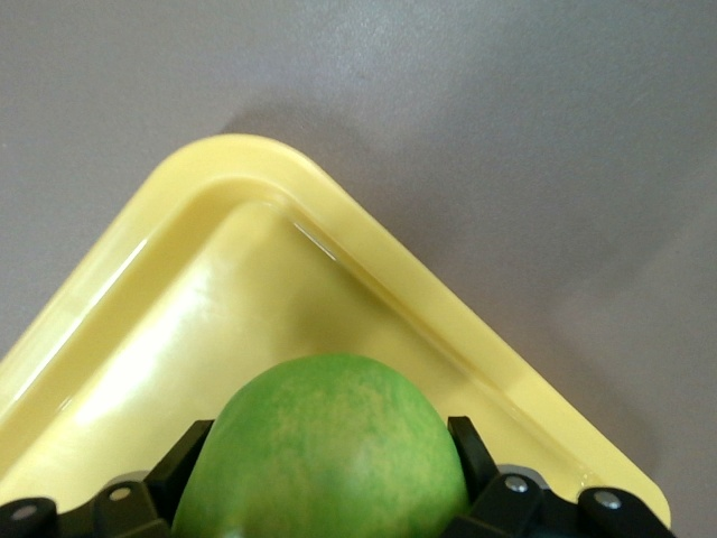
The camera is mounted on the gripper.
How far away from the viewer does the spot at (x=104, y=331) sit?
1. 4 centimeters 2. 8 centimeters 3. 16 centimeters
Answer: 3
What's the as-the-crow-flies distance from the spot at (x=208, y=455) to the spot at (x=197, y=187)?
1. 8 centimeters 2. 5 centimeters
Answer: 1
is the spot at (x=208, y=455) closer than 5.2 centimeters to the camera
1. Yes 2. No
Answer: 2
Checking: how far is the spot at (x=81, y=267) from my camera right now?
1. 44 centimeters 2. 13 centimeters 3. 7 centimeters 4. 24 centimeters
Answer: 2
Find the depth of the spot at (x=592, y=305).
1. 42 centimeters 2. 28 centimeters 3. 19 centimeters 4. 64 centimeters
Answer: 3
